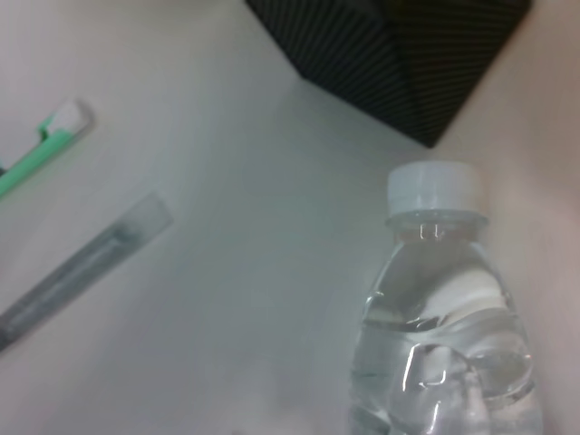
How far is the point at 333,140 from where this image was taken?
24.0 cm

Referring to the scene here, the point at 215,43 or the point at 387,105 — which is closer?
the point at 387,105

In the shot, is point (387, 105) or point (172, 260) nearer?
point (387, 105)

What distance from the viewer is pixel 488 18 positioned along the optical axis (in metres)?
0.187

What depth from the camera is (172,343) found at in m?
0.246

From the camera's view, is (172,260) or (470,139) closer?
(470,139)

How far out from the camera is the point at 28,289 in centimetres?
27.8

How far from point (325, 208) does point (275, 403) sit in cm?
8.3

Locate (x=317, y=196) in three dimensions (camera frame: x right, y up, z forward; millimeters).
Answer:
(9, 10, 237)

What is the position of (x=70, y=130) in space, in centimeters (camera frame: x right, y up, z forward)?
(-11.4, 4.5, 27.9)

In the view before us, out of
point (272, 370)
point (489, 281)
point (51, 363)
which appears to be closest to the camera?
point (489, 281)

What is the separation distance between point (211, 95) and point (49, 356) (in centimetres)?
14.8

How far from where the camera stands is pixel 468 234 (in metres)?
0.211

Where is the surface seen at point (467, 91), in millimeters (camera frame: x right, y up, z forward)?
(67, 50, 216)

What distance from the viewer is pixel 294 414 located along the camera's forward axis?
22.2cm

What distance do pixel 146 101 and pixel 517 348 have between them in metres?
0.203

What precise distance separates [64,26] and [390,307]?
0.776 ft

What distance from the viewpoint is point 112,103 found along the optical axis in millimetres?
285

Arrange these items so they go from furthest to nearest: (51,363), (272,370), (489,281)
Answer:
1. (51,363)
2. (272,370)
3. (489,281)

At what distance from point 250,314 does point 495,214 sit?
10.8 cm

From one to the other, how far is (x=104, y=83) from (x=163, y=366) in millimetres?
149

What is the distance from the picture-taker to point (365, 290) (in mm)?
222

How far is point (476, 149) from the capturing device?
0.219 meters
